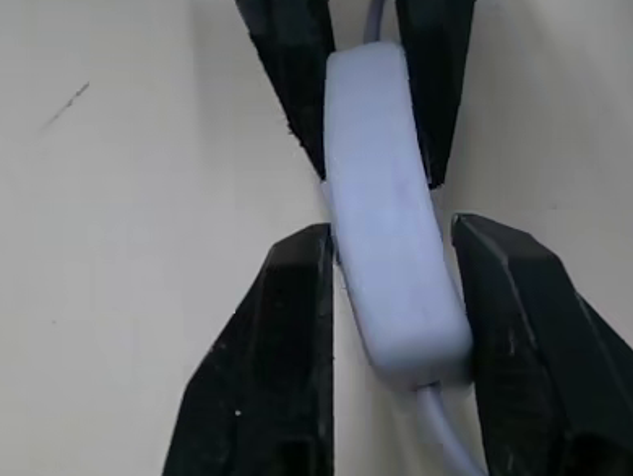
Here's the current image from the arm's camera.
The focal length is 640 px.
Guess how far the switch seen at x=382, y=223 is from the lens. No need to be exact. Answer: 9 cm
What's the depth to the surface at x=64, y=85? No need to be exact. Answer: 19 cm
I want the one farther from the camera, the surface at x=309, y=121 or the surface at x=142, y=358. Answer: the surface at x=142, y=358
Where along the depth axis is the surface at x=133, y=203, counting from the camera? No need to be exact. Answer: 17 cm
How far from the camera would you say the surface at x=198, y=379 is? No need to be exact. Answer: 7 cm
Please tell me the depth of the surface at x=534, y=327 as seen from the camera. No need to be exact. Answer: 7 cm
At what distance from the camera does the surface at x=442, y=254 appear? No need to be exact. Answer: 9 cm
